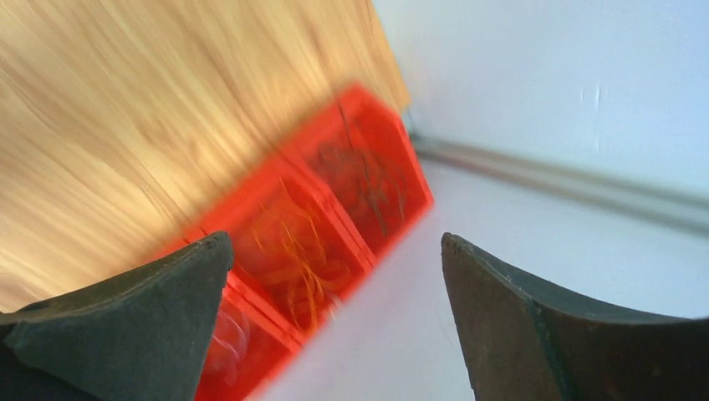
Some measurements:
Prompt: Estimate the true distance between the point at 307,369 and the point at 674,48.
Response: 16.6 in

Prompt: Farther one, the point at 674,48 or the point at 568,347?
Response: the point at 674,48

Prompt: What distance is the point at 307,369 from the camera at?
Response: 15.3 in

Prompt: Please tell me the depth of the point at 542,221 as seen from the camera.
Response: 15.0 in

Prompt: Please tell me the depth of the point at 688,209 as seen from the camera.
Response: 11.9 in

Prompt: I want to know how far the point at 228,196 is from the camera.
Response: 13.8 in

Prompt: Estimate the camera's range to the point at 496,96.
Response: 15.2 in

